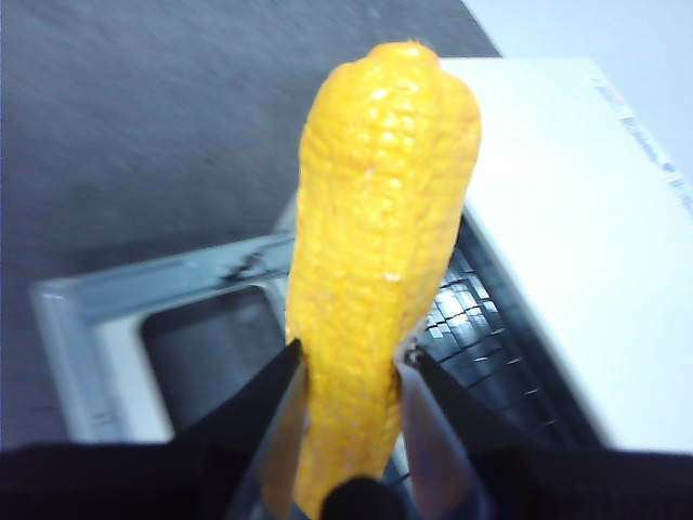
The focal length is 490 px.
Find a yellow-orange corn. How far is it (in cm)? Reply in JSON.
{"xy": [380, 248], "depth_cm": 10.4}
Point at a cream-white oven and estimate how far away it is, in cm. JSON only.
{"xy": [562, 216], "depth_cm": 24.3}
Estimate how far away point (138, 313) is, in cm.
28.7
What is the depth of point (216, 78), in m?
0.459
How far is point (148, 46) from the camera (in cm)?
44.2
